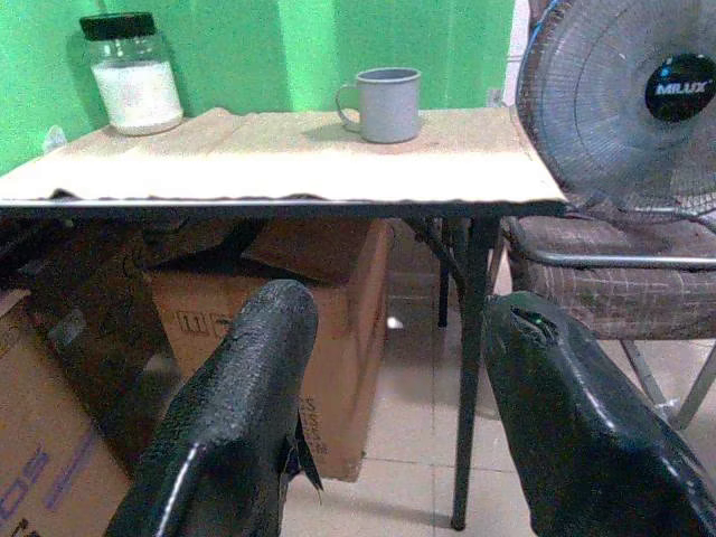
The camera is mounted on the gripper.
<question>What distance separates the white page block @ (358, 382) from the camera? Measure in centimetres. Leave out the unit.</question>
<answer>can't see any white page block</answer>
<question>Along the viewing direction, how far away is pixel (591, 441)? Measure in centimetres. Leave out the unit.</question>
<answer>6.1</answer>
<question>Pixel (455, 179) and pixel (67, 470): which of them is farther from the lens?</question>
<answer>pixel (67, 470)</answer>
